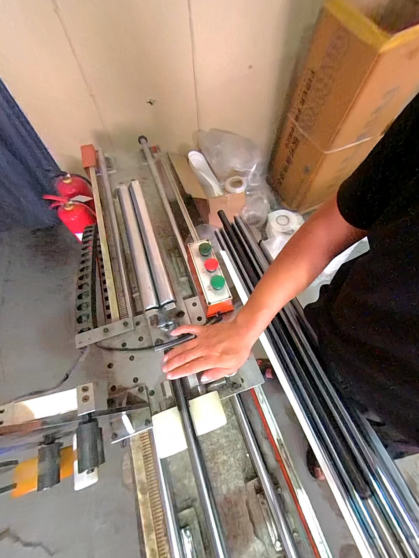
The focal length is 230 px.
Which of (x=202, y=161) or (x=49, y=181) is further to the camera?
(x=49, y=181)

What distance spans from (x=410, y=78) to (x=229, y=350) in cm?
167.3

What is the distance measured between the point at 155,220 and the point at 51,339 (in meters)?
1.188

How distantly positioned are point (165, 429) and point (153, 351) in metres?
0.243

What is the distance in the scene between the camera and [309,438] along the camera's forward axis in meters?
0.507

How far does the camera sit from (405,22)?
1.208 meters

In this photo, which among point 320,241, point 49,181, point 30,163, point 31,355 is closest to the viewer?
point 320,241

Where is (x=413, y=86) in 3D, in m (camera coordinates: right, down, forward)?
(1.069, -1.012, 1.205)

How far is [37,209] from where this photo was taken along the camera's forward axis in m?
2.042

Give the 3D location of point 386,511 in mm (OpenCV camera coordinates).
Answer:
(347, 458, 452)

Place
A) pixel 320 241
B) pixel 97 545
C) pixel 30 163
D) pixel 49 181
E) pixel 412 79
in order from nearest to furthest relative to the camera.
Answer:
1. pixel 320 241
2. pixel 97 545
3. pixel 412 79
4. pixel 30 163
5. pixel 49 181

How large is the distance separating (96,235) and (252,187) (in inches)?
51.38

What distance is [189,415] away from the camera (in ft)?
1.433

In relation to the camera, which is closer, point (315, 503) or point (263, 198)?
point (315, 503)

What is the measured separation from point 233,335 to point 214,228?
143.6cm

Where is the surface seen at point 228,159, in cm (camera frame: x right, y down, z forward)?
(14.0, -86.9, 167.7)

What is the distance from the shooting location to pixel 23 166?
177.0 centimetres

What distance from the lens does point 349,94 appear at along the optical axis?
3.943 feet

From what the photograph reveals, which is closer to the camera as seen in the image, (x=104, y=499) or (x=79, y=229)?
(x=104, y=499)

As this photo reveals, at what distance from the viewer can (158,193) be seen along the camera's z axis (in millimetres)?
1128

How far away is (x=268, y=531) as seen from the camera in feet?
1.751

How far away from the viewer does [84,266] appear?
0.873 m

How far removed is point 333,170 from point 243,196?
2.208ft
